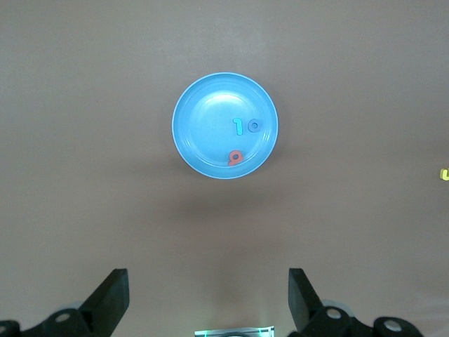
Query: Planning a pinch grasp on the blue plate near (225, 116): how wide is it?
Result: approx. 19.6 centimetres
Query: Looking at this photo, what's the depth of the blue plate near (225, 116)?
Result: approx. 52.1 centimetres
